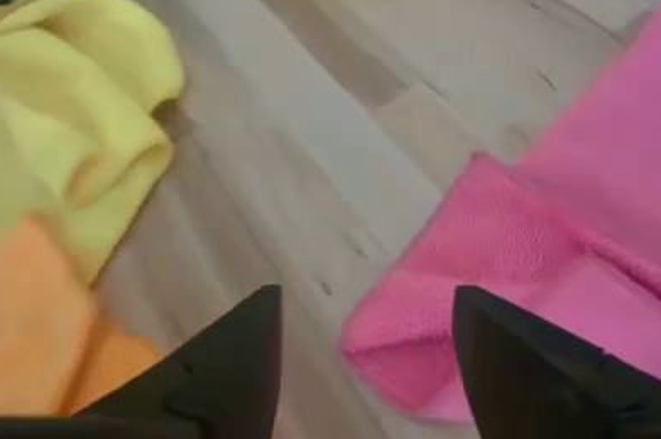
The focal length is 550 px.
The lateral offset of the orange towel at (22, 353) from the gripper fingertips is 19.2 centimetres to the left.
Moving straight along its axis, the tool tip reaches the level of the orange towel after 18.9 centimetres.
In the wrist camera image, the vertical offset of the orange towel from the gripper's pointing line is 14.6 centimetres down.
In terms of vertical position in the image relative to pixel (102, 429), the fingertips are further up.
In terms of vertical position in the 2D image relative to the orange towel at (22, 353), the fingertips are further up.
